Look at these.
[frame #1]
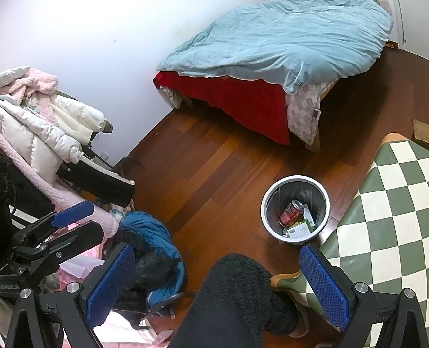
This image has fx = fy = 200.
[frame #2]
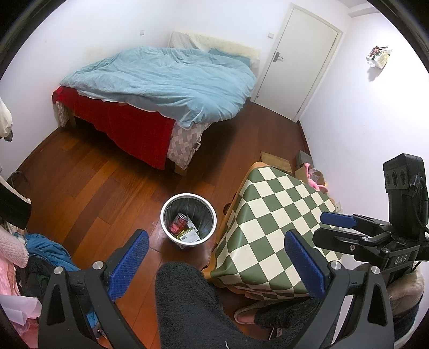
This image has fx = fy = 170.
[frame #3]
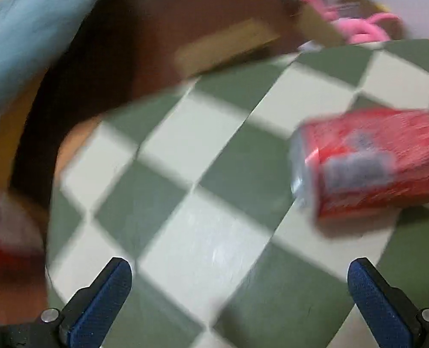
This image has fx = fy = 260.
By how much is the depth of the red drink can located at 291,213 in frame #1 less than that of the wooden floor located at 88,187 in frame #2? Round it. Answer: 0.14 m
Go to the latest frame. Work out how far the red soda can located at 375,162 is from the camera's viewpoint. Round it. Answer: 0.12 m
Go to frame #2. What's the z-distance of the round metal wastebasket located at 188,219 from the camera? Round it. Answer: 0.86 m
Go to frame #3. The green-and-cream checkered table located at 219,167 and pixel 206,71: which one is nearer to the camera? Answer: the green-and-cream checkered table located at 219,167
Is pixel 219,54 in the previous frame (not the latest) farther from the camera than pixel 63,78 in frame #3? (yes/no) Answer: yes
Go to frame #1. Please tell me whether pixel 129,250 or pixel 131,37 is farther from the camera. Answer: pixel 131,37
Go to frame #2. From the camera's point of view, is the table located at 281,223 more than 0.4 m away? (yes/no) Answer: yes
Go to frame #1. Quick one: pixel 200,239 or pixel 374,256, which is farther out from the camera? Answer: pixel 200,239
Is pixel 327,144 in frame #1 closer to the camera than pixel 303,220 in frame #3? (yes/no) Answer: no
